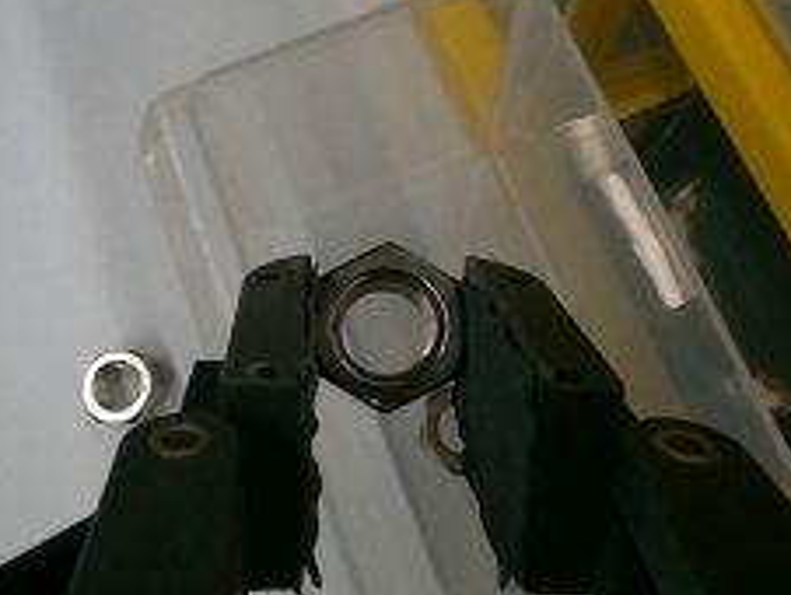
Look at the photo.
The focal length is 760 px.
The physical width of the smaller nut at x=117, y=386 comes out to 2 centimetres.
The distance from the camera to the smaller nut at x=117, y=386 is 23 centimetres.
